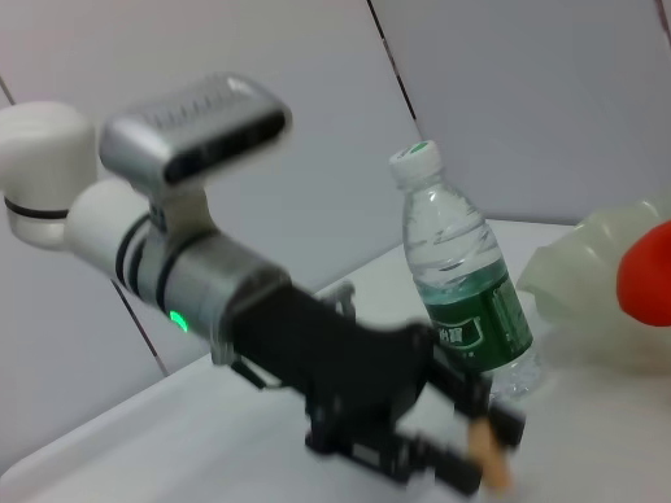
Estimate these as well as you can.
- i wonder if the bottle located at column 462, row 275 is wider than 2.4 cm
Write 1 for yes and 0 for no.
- 1
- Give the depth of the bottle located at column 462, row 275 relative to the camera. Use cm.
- 49.4 cm
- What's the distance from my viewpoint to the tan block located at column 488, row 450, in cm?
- 39.0 cm
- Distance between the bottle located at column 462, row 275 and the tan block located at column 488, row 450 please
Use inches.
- 5.4 in
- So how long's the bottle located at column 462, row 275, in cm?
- 17.9 cm
